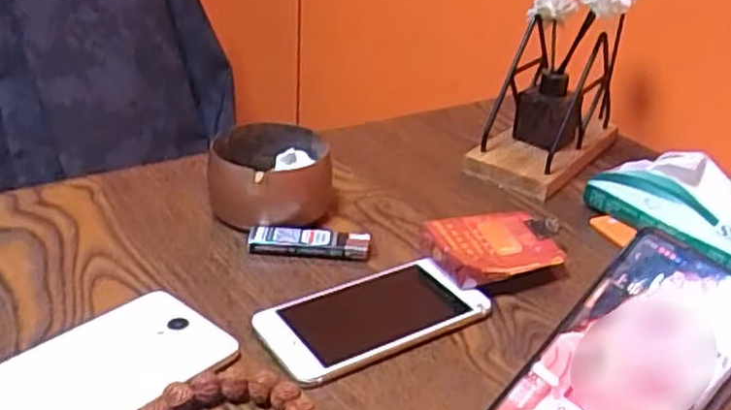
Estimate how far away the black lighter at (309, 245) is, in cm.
50.9
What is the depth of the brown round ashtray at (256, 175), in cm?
54.9
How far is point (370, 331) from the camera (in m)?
0.448
